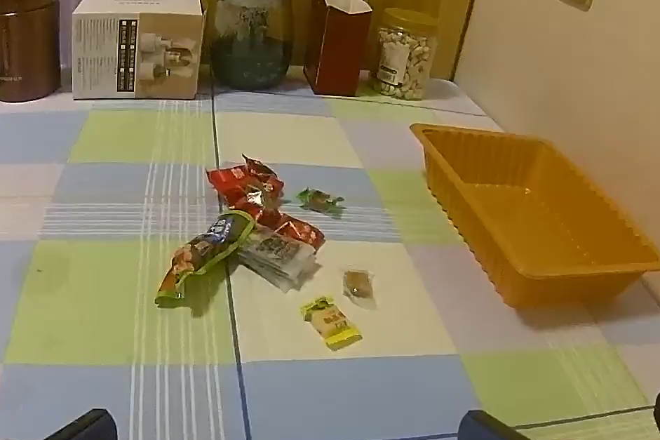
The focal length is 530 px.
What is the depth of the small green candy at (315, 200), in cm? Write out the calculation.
Physical span ~ 5.4 cm
Edges: (296, 195), (344, 208)
Span in pixels = sqrt((344 - 296)**2 + (208 - 195)**2) = 50 px
Depth = focal length * physical span / span in pixels = 530 * 5.4 / 50 = 57.2 cm
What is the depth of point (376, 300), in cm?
44.4
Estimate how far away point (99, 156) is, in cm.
57.2
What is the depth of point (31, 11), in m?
0.593
